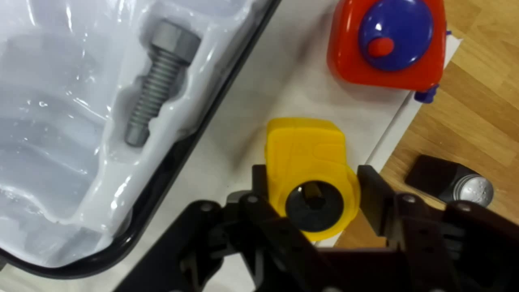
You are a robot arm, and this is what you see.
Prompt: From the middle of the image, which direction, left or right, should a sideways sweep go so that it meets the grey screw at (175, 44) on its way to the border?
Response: left

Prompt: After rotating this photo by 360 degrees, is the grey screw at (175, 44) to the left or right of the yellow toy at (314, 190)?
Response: left

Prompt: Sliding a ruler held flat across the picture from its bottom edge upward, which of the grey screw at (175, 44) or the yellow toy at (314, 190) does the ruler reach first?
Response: the yellow toy

